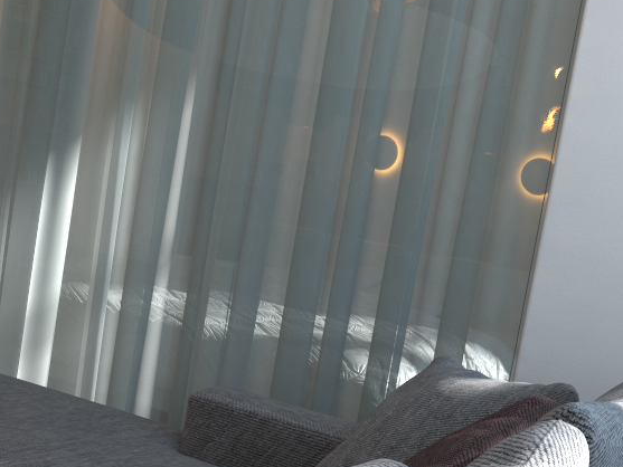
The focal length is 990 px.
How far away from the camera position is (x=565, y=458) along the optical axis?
79 centimetres

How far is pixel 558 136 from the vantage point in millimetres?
2246

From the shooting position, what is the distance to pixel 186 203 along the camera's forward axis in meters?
2.63

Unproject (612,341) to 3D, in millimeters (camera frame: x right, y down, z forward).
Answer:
(643, 230, 2077)

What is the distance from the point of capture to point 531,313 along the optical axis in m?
2.17

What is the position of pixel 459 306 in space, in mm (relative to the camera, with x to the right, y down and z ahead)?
(338, 168, 2247)

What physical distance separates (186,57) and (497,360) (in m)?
1.14

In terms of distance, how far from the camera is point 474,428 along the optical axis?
1199 millimetres

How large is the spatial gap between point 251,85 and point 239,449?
3.10 ft

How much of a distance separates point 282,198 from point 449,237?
46 cm

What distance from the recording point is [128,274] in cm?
271

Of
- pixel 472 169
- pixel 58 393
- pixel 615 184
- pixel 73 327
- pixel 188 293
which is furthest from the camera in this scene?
pixel 73 327

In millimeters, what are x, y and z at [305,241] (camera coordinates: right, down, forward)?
(-13, 22, 2449)

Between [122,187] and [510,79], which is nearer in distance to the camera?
[510,79]

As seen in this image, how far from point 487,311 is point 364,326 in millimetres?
312

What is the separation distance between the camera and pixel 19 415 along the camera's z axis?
2.18 m

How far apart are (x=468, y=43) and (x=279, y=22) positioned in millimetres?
506

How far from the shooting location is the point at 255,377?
98.7 inches

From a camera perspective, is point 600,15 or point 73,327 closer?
point 600,15

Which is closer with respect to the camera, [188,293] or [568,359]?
[568,359]

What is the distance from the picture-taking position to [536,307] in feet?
7.09

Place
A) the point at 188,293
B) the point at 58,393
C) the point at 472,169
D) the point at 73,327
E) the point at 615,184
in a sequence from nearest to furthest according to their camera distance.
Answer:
the point at 615,184 < the point at 472,169 < the point at 58,393 < the point at 188,293 < the point at 73,327

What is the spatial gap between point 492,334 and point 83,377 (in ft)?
3.96
